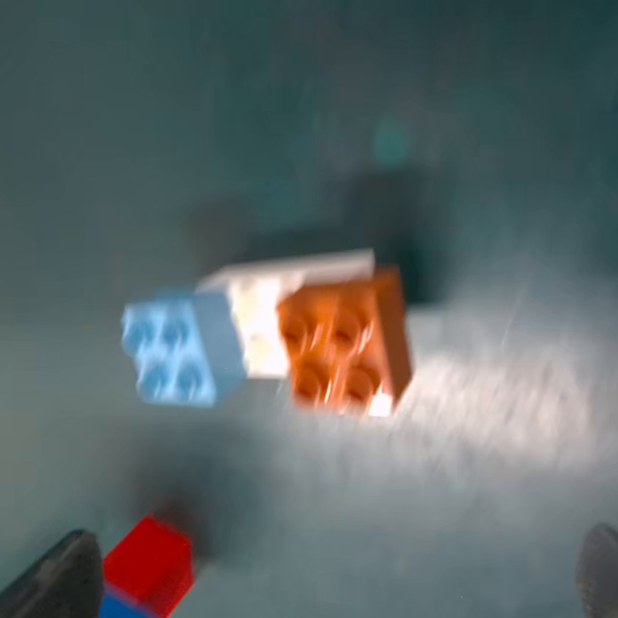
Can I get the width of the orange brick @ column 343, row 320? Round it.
~3 centimeters

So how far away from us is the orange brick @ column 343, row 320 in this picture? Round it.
~13 centimeters

